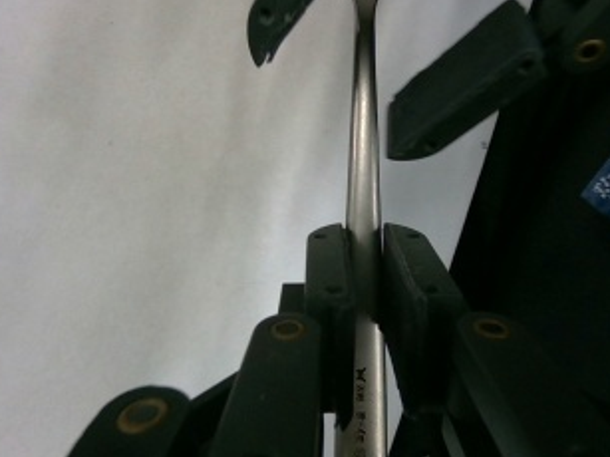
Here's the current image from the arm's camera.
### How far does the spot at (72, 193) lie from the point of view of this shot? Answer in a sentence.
The spot at (72, 193) appears at a camera distance of 16.3 cm.

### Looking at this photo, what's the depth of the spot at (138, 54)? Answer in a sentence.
Seen from the camera, the spot at (138, 54) lies at a depth of 16.5 cm.

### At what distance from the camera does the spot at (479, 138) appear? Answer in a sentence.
The spot at (479, 138) appears at a camera distance of 18.1 cm.

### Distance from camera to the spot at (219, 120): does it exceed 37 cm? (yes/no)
no

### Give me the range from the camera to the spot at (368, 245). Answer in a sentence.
The depth of the spot at (368, 245) is 9.1 cm.

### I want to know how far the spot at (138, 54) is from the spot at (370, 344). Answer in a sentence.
The real-world distance between the spot at (138, 54) and the spot at (370, 344) is approximately 14.0 cm.

